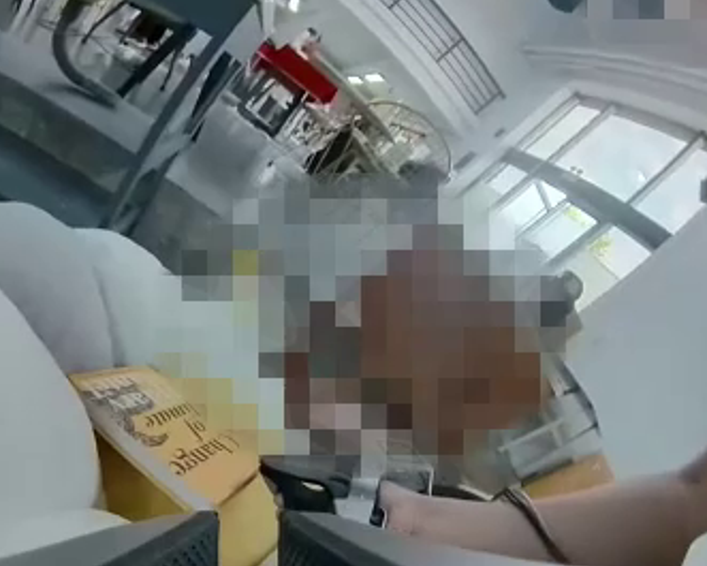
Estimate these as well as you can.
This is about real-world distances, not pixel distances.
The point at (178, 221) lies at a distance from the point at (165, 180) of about 13 centimetres.
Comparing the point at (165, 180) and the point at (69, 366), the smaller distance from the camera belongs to the point at (69, 366).
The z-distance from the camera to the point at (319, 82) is 298 centimetres.
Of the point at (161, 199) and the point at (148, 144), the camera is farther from the point at (161, 199).
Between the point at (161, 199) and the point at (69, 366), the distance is 75 centimetres.
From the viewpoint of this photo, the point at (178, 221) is 91 centimetres away.
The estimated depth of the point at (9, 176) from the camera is 50 centimetres.
